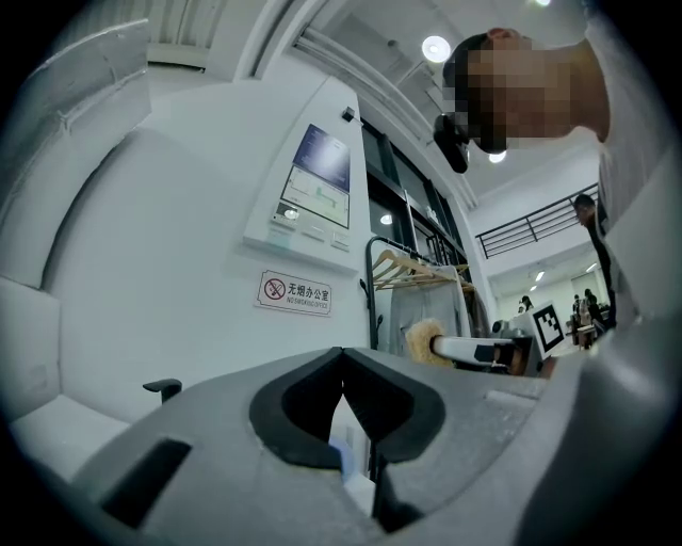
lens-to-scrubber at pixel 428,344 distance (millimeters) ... 177
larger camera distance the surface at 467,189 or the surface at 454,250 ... surface at 467,189
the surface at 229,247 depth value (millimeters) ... 415
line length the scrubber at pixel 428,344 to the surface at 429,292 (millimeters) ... 717
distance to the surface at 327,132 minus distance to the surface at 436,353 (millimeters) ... 671
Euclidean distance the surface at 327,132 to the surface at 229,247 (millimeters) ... 948
